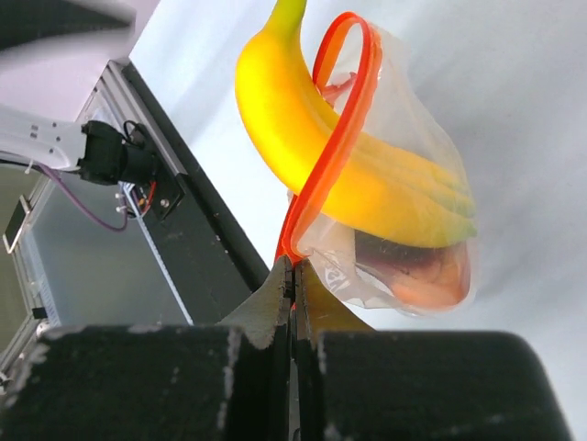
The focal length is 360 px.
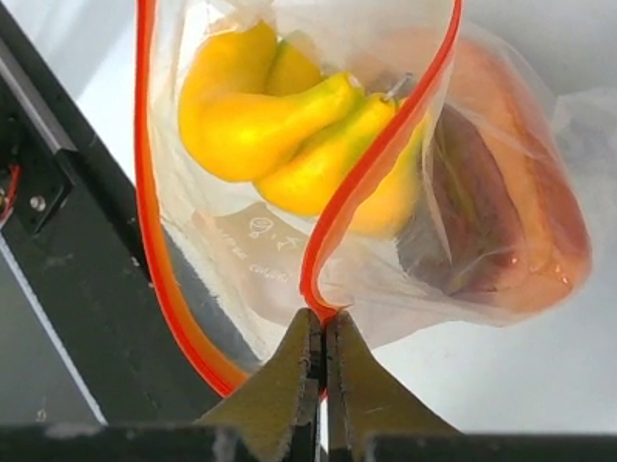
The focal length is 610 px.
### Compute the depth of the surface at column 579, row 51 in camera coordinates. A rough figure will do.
About 35 cm

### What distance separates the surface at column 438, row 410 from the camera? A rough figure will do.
About 39 cm

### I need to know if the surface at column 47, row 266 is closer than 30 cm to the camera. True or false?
False

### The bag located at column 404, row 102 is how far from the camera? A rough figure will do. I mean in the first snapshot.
About 40 cm

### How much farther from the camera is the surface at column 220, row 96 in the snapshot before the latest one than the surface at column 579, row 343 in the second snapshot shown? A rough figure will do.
22 cm

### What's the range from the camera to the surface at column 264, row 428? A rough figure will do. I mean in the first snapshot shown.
About 6 cm

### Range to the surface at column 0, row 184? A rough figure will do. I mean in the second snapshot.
About 62 cm

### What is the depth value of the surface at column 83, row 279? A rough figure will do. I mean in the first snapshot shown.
About 74 cm

